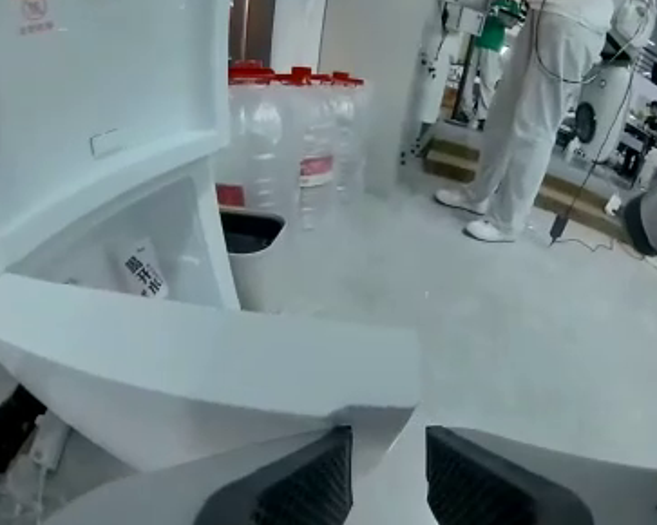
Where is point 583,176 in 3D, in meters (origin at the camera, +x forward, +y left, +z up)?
(1.669, -2.098, 0.814)

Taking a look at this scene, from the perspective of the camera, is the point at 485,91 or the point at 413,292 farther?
the point at 485,91

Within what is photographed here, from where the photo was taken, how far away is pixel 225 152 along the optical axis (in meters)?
0.607

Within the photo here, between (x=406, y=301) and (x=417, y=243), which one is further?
(x=417, y=243)

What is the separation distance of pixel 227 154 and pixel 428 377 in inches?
26.05

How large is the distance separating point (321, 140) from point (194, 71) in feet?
2.057

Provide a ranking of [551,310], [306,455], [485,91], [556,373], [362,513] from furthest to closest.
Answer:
[485,91] → [551,310] → [556,373] → [362,513] → [306,455]

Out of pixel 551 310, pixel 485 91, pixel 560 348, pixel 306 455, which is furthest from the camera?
pixel 485 91

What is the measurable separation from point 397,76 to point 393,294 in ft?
2.990

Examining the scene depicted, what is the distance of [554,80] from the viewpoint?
2.285 ft

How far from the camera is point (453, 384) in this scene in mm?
503

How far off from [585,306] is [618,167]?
328.0cm

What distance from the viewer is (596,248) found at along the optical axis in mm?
1079

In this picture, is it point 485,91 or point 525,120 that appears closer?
point 525,120

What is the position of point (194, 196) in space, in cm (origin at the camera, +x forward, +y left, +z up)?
(36.5, 18.2, 9.0)

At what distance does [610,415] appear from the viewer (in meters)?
0.379

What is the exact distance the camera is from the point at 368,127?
1.121 metres

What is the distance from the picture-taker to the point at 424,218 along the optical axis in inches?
45.52

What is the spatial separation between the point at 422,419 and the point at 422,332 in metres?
0.228

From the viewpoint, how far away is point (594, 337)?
1.938ft

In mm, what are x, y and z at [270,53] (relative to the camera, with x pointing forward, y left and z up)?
(1145, 302, 967)

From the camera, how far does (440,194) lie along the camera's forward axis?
136.4cm

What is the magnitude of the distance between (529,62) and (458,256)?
31.62 inches
